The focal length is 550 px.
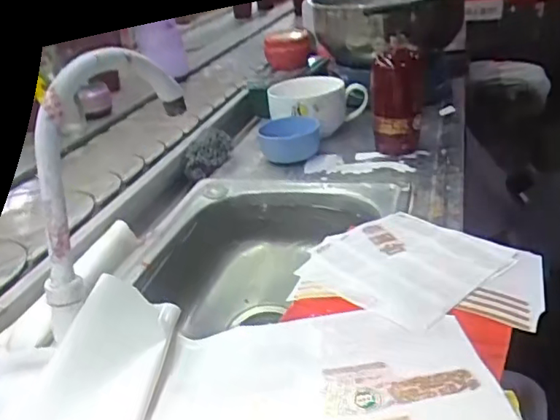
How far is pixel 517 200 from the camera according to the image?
81.30 inches

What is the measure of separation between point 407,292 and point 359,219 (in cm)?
25.9

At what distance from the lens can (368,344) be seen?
0.526m

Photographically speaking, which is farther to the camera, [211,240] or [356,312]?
[211,240]

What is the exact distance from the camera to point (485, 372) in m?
0.475

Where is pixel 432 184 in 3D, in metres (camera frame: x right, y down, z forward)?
(0.230, -0.039, 0.840)

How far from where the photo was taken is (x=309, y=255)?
2.192 ft

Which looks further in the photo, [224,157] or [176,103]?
[224,157]

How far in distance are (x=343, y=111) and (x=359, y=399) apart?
707 mm

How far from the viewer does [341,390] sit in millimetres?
469

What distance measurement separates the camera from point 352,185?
860 mm

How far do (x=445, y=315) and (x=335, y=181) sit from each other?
369 millimetres

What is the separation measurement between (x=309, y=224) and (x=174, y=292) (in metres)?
0.236

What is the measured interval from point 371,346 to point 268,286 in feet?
0.836

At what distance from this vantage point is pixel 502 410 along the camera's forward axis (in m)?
0.435

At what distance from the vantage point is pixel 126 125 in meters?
1.129

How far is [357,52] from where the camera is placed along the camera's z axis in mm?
1095

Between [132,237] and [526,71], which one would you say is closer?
[132,237]

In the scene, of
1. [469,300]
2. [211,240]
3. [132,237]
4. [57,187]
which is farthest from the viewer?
[211,240]

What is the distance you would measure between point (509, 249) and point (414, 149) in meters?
0.348

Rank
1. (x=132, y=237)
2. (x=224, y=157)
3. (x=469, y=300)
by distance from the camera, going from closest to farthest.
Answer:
(x=469, y=300), (x=132, y=237), (x=224, y=157)

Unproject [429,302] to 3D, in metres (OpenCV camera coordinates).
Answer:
(0.151, 0.094, 0.560)

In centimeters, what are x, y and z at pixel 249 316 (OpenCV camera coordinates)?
(-4.1, 14.2, 74.1)
